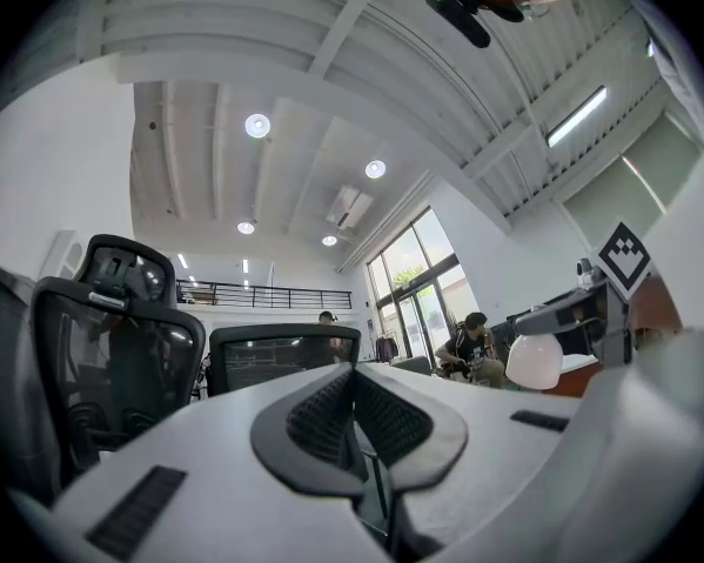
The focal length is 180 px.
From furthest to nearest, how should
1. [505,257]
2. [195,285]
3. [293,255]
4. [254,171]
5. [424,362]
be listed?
[293,255]
[195,285]
[254,171]
[505,257]
[424,362]

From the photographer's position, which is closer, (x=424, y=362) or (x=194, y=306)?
(x=424, y=362)

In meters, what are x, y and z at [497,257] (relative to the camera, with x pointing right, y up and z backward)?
(2.957, 0.465, -2.965)

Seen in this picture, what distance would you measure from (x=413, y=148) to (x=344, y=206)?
434.1 cm

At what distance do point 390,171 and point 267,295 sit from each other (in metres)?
5.69

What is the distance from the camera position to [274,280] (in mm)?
6087

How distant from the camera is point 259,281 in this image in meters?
5.92

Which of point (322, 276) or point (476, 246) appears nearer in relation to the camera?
point (476, 246)

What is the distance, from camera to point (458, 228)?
12.280 feet

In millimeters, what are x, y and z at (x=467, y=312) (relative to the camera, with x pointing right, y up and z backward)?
(2769, -748, -3783)

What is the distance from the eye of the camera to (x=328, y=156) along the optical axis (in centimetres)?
412.5

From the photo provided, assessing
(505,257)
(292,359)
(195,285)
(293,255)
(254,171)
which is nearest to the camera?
(292,359)

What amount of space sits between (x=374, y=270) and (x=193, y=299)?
661.9cm

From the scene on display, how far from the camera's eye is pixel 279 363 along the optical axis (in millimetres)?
467

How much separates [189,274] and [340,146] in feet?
19.94

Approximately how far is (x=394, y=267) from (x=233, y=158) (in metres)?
6.06

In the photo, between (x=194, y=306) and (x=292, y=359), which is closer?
(x=292, y=359)

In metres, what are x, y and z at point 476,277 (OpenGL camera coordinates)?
(2.701, 0.066, -3.363)

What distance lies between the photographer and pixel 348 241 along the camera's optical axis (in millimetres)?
7154

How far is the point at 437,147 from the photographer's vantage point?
152.0 centimetres

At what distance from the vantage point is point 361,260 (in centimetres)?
740.3

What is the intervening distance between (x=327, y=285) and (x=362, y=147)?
16.674 feet

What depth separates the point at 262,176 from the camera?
4281 mm
